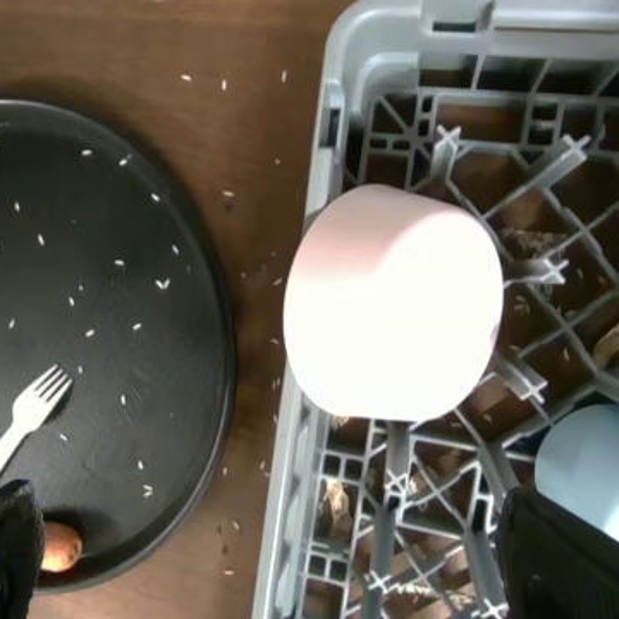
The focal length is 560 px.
[INFO] range to the white fork: 41cm
[INFO] the white fork L/R: Left
